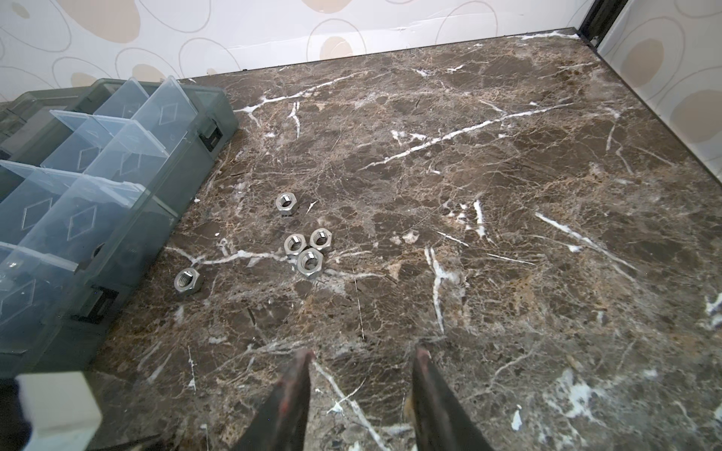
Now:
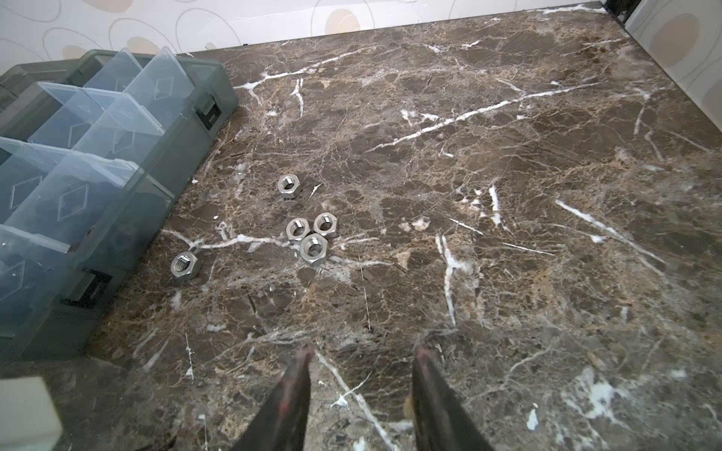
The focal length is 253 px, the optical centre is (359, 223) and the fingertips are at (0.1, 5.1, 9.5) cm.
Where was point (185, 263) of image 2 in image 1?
[188, 278]
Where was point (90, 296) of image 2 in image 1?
[98, 312]
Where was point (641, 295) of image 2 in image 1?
[615, 300]
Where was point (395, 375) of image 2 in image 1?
[387, 381]
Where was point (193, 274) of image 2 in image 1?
[195, 289]
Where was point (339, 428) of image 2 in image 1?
[335, 433]
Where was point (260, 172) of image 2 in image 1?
[259, 190]
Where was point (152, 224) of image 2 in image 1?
[156, 242]
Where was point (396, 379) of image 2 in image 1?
[388, 384]
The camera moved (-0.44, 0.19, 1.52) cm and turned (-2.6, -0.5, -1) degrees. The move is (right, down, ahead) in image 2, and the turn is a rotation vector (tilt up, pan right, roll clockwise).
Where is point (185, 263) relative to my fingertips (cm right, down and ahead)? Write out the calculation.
In image 1: (188, 278)
Lens distortion: small
Corrected for the turn = (188, 278) rotated by (2.6, 0.5, 1) degrees = (192, 263)
Parallax in x = 192 - 185 = 7 px, too small to triangulate
Depth: about 23.2 cm
Right of the camera: about -16.0 cm
Down from the camera: about 3.4 cm
From the fingertips = (right, down, depth) - fingertips = (-16.0, 3.4, 23.2) - (0.1, 5.1, 9.5) = (-16.1, -1.7, 13.7) cm
Would closing now pinch that exact spot? no
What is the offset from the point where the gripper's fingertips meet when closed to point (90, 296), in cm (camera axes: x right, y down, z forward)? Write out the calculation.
In image 1: (98, 312)
Lens distortion: small, but non-square pixels can throw off triangulation
Depth: about 20.1 cm
Right of the camera: about -21.5 cm
Down from the camera: about 5.4 cm
From the fingertips = (right, down, depth) - fingertips = (-21.5, 5.4, 20.1) - (0.1, 5.1, 9.5) = (-21.6, 0.3, 10.6) cm
Would closing now pinch that exact spot? no
